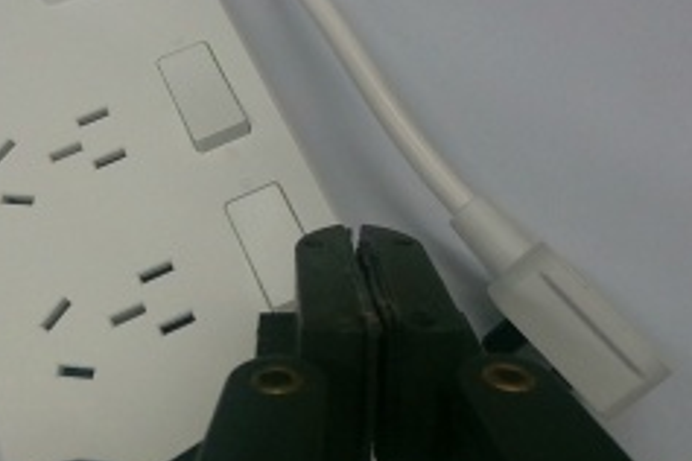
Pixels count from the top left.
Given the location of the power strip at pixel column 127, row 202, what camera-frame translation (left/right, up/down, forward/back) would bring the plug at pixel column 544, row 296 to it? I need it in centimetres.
left by 8.8 / up by 2.0 / forward by 2.1
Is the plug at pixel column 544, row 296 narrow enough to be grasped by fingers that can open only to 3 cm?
Yes
